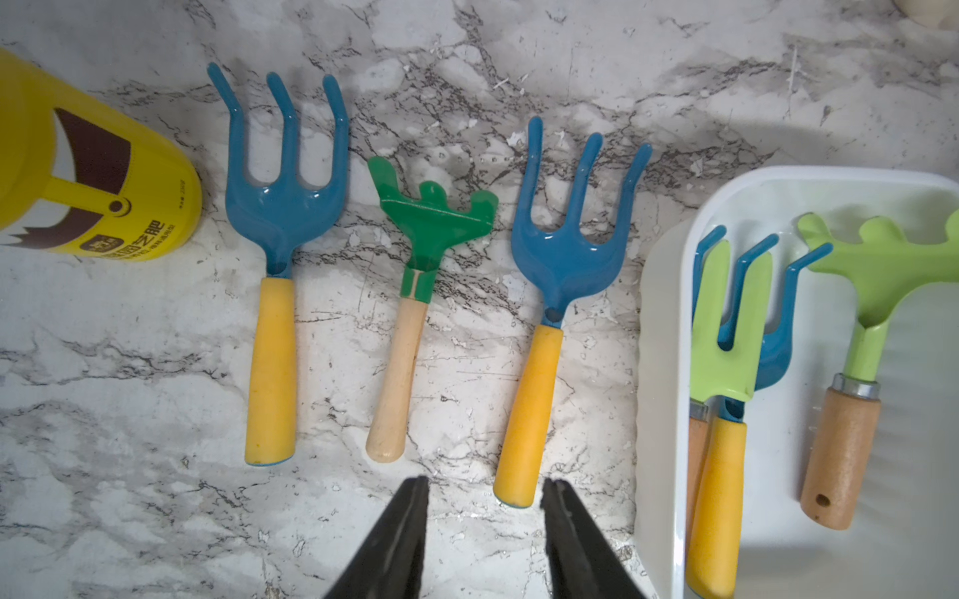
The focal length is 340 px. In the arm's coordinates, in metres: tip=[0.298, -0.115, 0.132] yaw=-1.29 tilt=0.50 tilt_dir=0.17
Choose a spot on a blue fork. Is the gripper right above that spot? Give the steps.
Blue fork: pixel (565, 248)
Where the gripper would land: (471, 393)
Offset right in the picture ~ 0.058 m
Offset up in the picture ~ 0.087 m
Picture right, in the arm's axes = (cos(yaw), sin(yaw)) = (cos(-1.29), sin(-1.29)) = (0.277, -0.961)
Picture up, in the arm's axes = (-sin(yaw), cos(yaw)) = (0.961, 0.277)
Move = offset right * picture right + offset up * picture up = 0.058 * (0.277, -0.961) + 0.087 * (0.961, 0.277) = (0.100, -0.032) m
Goal = tip + move = (0.298, -0.115) + (0.100, -0.032) = (0.398, -0.147) m
Length of the move = sqrt(0.100**2 + (-0.032)**2) = 0.105 m
Lined up (within 0.02 m)? 0.105 >= 0.02, so no
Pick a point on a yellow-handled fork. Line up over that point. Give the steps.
Yellow-handled fork: pixel (718, 493)
Where the gripper would land: (471, 393)
Offset right in the picture ~ 0.143 m
Offset up in the picture ~ -0.050 m
Picture right, in the arm's axes = (cos(yaw), sin(yaw)) = (cos(-1.29), sin(-1.29)) = (0.277, -0.961)
Picture up, in the arm's axes = (-sin(yaw), cos(yaw)) = (0.961, 0.277)
Move = offset right * picture right + offset up * picture up = 0.143 * (0.277, -0.961) + (-0.050) * (0.961, 0.277) = (-0.008, -0.151) m
Goal = tip + move = (0.298, -0.115) + (-0.008, -0.151) = (0.290, -0.266) m
Length of the move = sqrt((-0.008)**2 + (-0.151)**2) = 0.151 m
Lined up before moving (within 0.02 m)? 0.151 >= 0.02, so no
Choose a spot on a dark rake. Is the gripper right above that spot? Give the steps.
Dark rake: pixel (429, 222)
Where the gripper would land: (471, 393)
Offset right in the picture ~ -0.026 m
Offset up in the picture ~ 0.101 m
Picture right, in the arm's axes = (cos(yaw), sin(yaw)) = (cos(-1.29), sin(-1.29)) = (0.277, -0.961)
Picture up, in the arm's axes = (-sin(yaw), cos(yaw)) = (0.961, 0.277)
Move = offset right * picture right + offset up * picture up = -0.026 * (0.277, -0.961) + 0.101 * (0.961, 0.277) = (0.090, 0.053) m
Goal = tip + move = (0.298, -0.115) + (0.090, 0.053) = (0.388, -0.062) m
Length of the move = sqrt(0.090**2 + 0.053**2) = 0.104 m
Lined up (within 0.02 m)? 0.104 >= 0.02, so no
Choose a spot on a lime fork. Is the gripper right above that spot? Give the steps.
Lime fork: pixel (724, 373)
Where the gripper would land: (471, 393)
Offset right in the picture ~ 0.151 m
Offset up in the picture ~ 0.015 m
Picture right, in the arm's axes = (cos(yaw), sin(yaw)) = (cos(-1.29), sin(-1.29)) = (0.277, -0.961)
Picture up, in the arm's axes = (-sin(yaw), cos(yaw)) = (0.961, 0.277)
Move = offset right * picture right + offset up * picture up = 0.151 * (0.277, -0.961) + 0.015 * (0.961, 0.277) = (0.056, -0.141) m
Goal = tip + move = (0.298, -0.115) + (0.056, -0.141) = (0.354, -0.256) m
Length of the move = sqrt(0.056**2 + (-0.141)**2) = 0.152 m
Lined up (within 0.02 m)? 0.152 >= 0.02, so no
